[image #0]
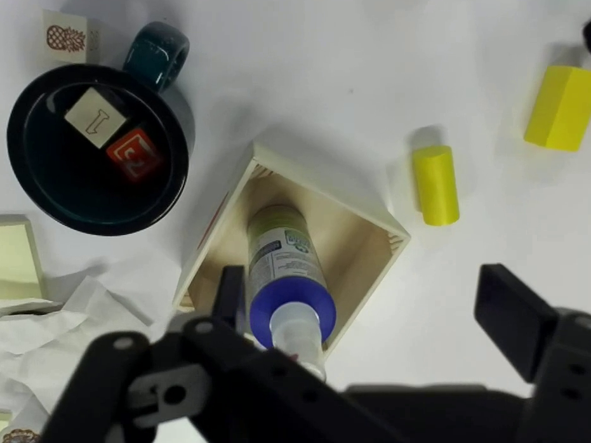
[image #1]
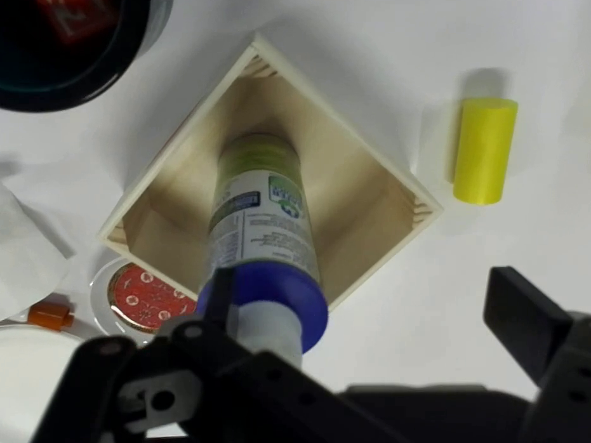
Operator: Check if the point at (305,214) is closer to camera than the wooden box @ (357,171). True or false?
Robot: true
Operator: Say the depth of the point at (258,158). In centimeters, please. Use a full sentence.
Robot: Measured from the camera, the point at (258,158) is 24.9 centimetres away.
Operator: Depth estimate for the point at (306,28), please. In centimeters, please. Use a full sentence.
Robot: From where the picture was taken, the point at (306,28) is about 26.5 centimetres away.
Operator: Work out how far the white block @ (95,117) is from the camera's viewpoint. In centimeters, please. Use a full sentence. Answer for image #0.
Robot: The range from the camera to the white block @ (95,117) is 30.6 centimetres.
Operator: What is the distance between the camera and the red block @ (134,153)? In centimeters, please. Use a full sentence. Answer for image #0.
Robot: Measured from the camera, the red block @ (134,153) is 32.0 centimetres away.
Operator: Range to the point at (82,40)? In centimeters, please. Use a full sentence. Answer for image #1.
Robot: The estimated depth of the point at (82,40) from the camera is 21.3 centimetres.
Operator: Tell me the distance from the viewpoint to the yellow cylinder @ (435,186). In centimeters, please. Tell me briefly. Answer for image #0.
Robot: The depth at the yellow cylinder @ (435,186) is 37.8 centimetres.
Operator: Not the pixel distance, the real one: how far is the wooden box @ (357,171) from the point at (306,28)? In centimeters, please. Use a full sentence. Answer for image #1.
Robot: The straight-line distance between the wooden box @ (357,171) and the point at (306,28) is 9.3 centimetres.
